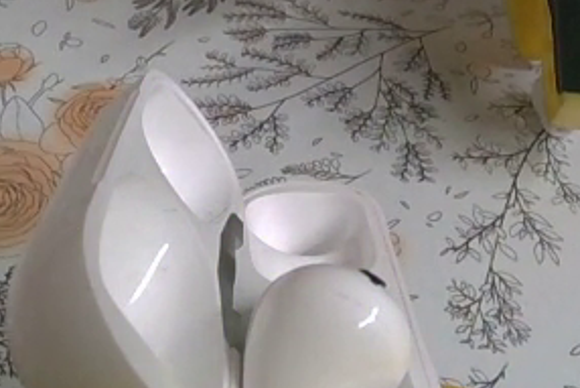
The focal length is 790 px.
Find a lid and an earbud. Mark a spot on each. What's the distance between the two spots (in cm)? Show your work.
Lid: pixel (116, 301), depth ≈ 6.0 cm
Earbud: pixel (329, 340), depth ≈ 6.6 cm
Offset in the image plane ≈ 1.7 cm
Depth offset = 6.6 − 6.0 = 0.6 cm
Distance = √(offset in the image plane² + depth offset²) = √(1.7² + 0.6²) = 1.8 cm
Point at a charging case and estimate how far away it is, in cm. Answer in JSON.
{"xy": [149, 265], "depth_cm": 6.9}
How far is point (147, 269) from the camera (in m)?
0.068
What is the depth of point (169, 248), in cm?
7.4
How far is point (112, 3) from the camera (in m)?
0.291
